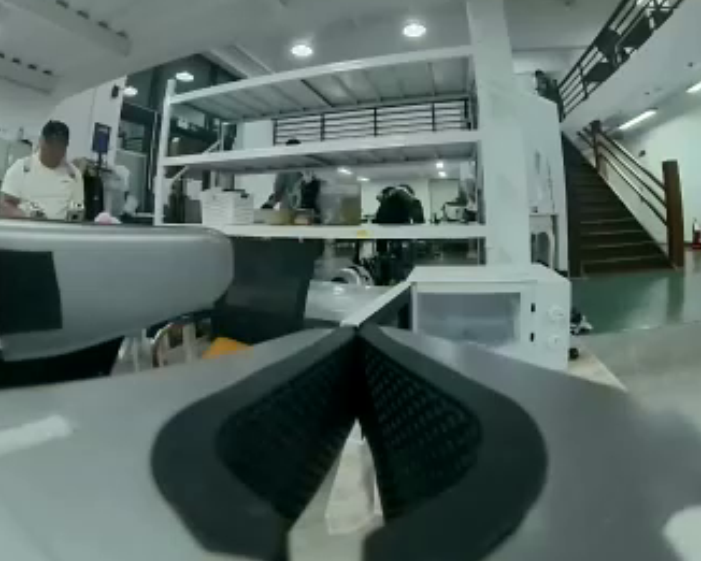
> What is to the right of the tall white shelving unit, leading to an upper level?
A staircase with dark steps and railings is to the right of the shelving unit.
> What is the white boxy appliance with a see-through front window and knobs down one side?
It looks like a microwave.
> how far apart the surface at (555, 194) and the surface at (239, 108)
334 cm
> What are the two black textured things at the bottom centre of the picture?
They are the fingers of the gripper.
> In the actual world, the microwave at (487, 310) is how far from the surface at (93, 142)?
546 cm
> Which is closest to the camera between the surface at (93, 142) and the surface at (555, 194)?
The surface at (555, 194)
> What is the depth value of the microwave at (487, 310)?
109 cm
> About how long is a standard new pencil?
A standard new pencil is about 19 centimetres long.
